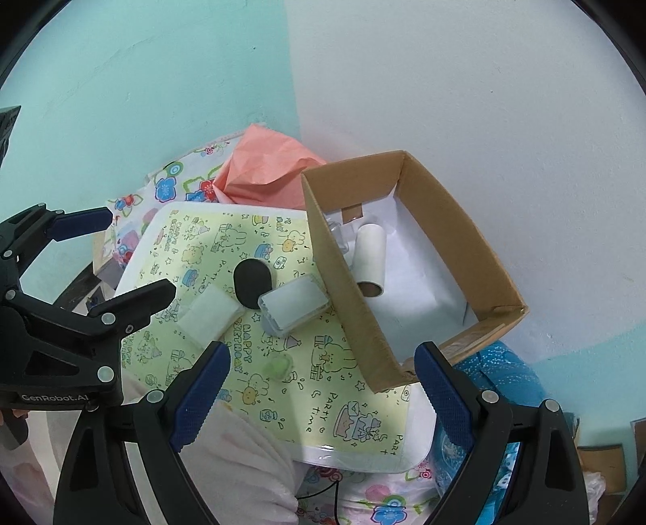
From this vantage point, how far off is the black oval disc @ (252, 282), in cm? No need to be exact. Tell me briefly. Answer: Roughly 31 centimeters from the viewpoint.
Looking at this photo, what's the depth of point (347, 457), in cm? No need to be exact. Tell me briefly. Answer: Approximately 25 centimeters.
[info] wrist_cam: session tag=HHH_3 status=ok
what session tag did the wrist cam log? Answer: the session tag is HHH_3.
What's the distance from my viewpoint to the white paper roll @ (369, 258), in cm? No need to be exact. Tell me briefly. Answer: Maybe 30 centimeters.
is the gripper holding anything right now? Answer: no, its jaws are open and don't seem to be holding anything.
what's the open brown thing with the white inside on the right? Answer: a cardboard box
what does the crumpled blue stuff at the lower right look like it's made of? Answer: it looks like thin, shiny plastic.
